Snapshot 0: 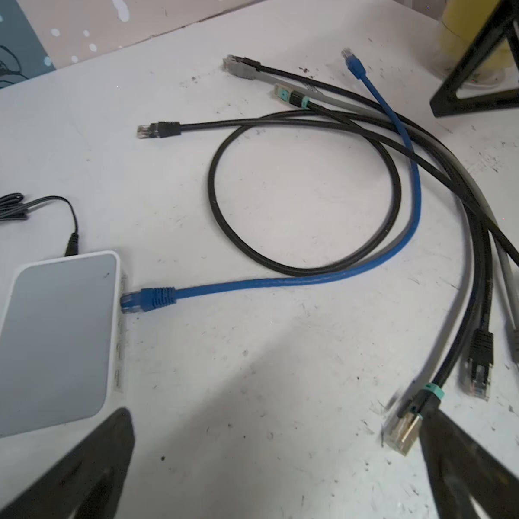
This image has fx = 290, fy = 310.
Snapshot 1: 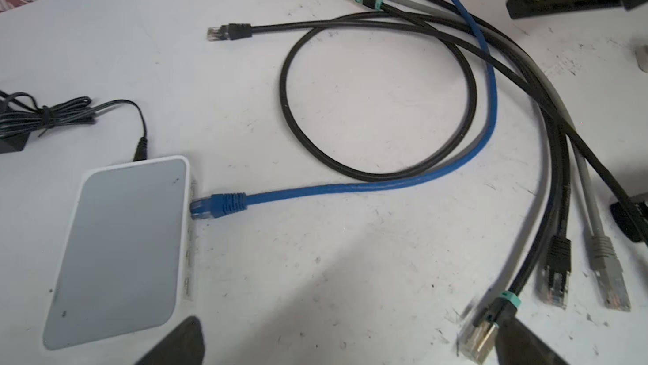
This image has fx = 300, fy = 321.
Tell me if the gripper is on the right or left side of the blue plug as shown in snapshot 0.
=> Right
